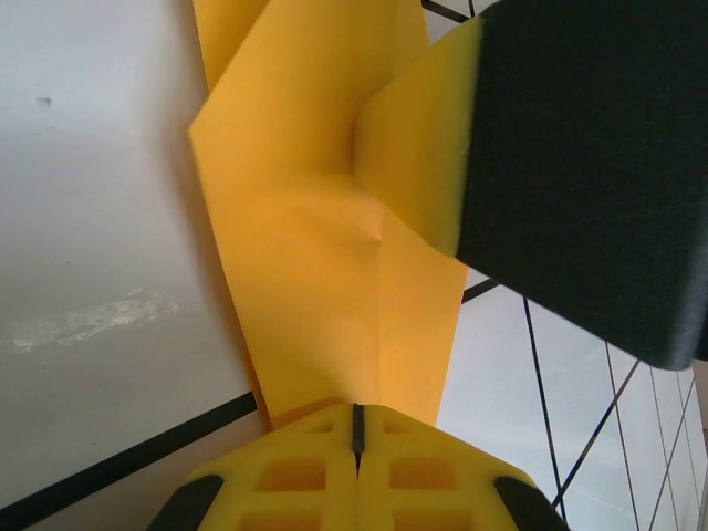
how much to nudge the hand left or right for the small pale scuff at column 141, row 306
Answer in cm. 3.7 cm left.
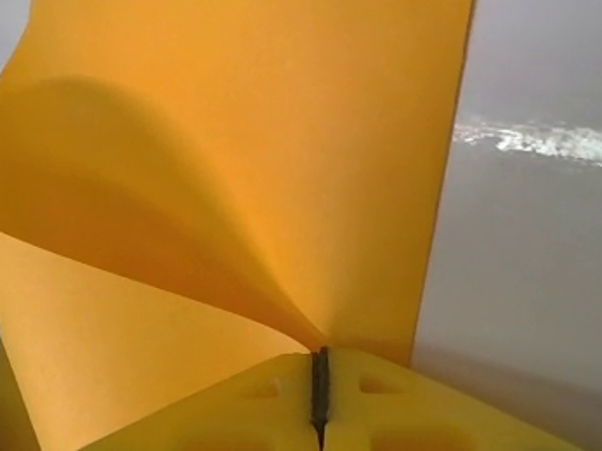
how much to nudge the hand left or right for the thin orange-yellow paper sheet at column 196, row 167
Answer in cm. 1.9 cm left.
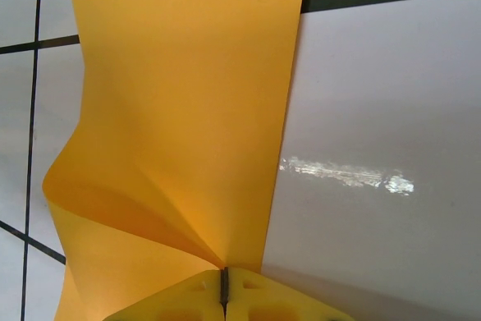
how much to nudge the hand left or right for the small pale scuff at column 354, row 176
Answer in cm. 3.0 cm right.
